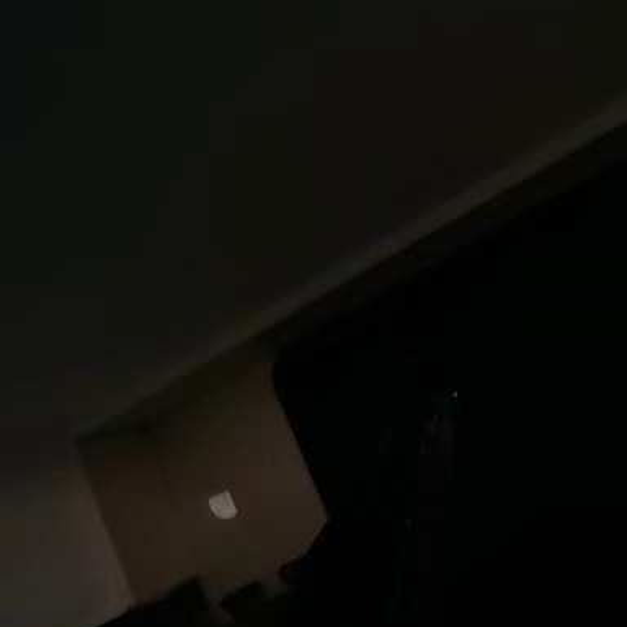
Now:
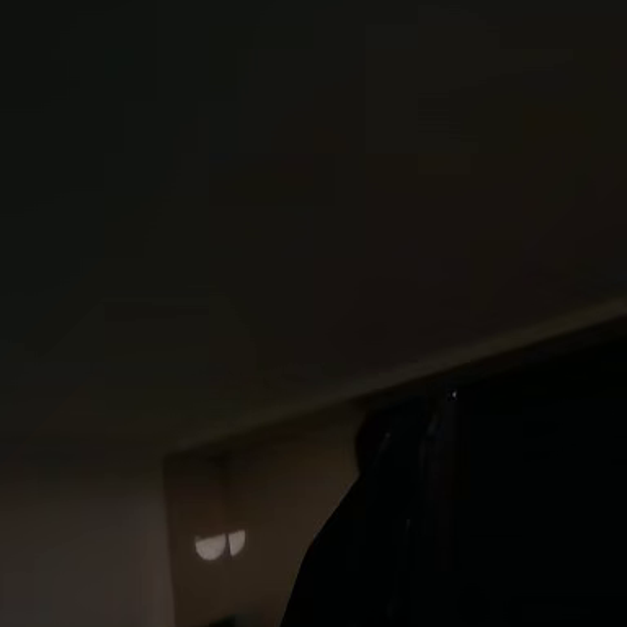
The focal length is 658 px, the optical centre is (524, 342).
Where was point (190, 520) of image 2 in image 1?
[125, 499]
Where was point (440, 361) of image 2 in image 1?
[328, 284]
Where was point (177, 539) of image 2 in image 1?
[114, 522]
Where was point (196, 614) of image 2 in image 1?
[158, 585]
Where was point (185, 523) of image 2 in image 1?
[120, 501]
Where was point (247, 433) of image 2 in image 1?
[156, 399]
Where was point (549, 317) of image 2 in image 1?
[426, 214]
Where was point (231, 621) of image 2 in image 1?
[196, 584]
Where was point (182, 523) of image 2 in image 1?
[116, 502]
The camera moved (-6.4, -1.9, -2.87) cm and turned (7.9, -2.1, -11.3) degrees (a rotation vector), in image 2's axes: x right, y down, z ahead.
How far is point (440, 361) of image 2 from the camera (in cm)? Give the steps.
Match in image 1: (328, 284)
Lens distortion: small
With the camera's turn undone = (328, 284) rotated by (-7.9, 2.1, 11.3) degrees = (361, 340)
Shift in x = 361 - 440 = -79 px
Pixels from centre = 361 - 524 = -163 px
Depth = (focal length * move right - pixels from centre * move ahead) / shift = (658 * (-6.4) - (-163) * (-2.87)) / (-79) = (-4211.2 - 467.81) / (-79) = -4679.01 / (-79) = 59.2 cm
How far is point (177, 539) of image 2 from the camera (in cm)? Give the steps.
Match in image 1: (114, 522)
Lens distortion: small
With the camera's turn undone = (114, 522) rotated by (-7.9, 2.1, 11.3) degrees = (95, 533)
Shift in x = 95 - 177 = -82 px
Pixels from centre = 95 - 524 = -429 px
Depth = (focal length * move right - pixels from centre * move ahead) / shift = (658 * (-6.4) - (-429) * (-2.87)) / (-82) = (-4211.2 - 1231.23) / (-82) = -5442.43 / (-82) = 66.4 cm
